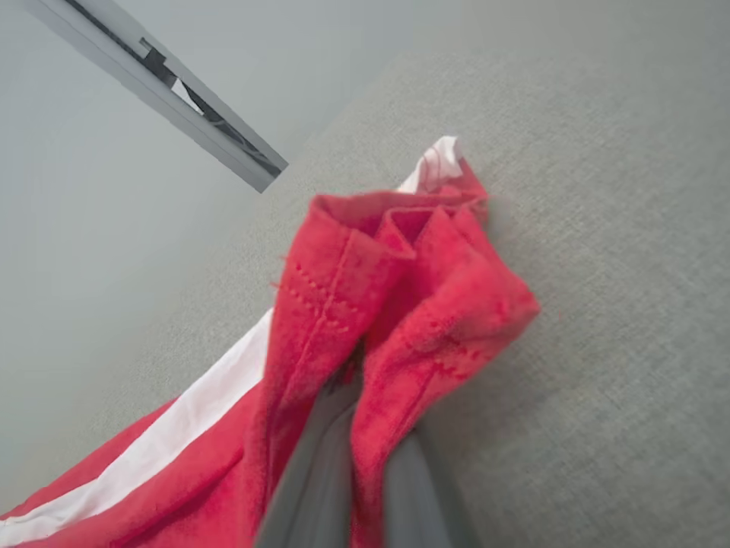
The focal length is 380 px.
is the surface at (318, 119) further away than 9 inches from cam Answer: Yes.
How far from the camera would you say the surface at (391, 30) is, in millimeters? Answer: 514 millimeters.
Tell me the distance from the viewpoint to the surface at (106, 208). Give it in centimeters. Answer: 54.6 centimeters.
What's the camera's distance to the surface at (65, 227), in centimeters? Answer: 54.4 centimeters.
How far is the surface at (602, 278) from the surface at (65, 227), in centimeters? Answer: 67.7 centimeters.
